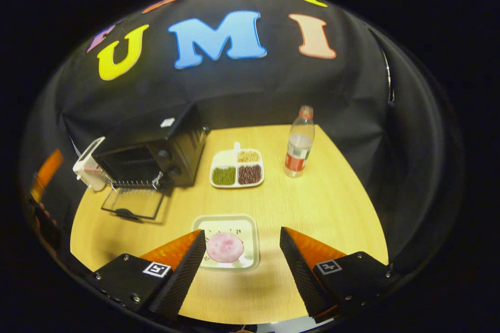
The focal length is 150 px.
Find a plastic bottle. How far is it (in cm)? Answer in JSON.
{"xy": [302, 133], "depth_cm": 29.9}
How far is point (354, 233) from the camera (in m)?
0.251
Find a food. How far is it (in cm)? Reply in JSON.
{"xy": [250, 172], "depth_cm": 42.1}
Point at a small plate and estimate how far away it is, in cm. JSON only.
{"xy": [238, 223], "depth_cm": 32.4}
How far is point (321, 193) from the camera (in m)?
0.357
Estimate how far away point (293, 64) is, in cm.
38.7
